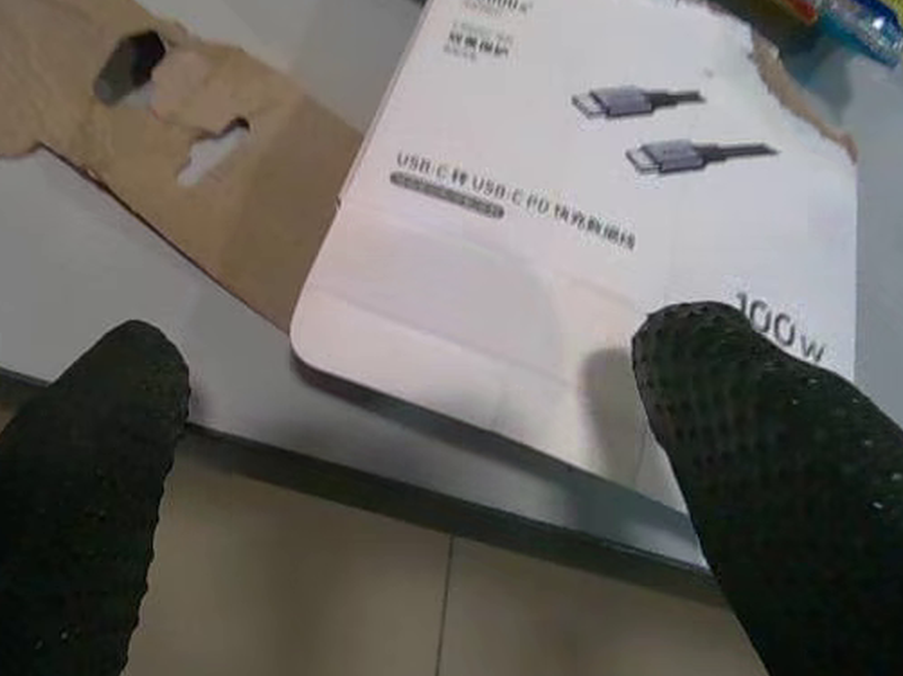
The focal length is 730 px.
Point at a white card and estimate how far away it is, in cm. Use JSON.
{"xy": [581, 232], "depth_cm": 13.5}
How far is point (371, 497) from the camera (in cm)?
13.5
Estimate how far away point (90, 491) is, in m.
0.069
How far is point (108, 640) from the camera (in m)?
0.071
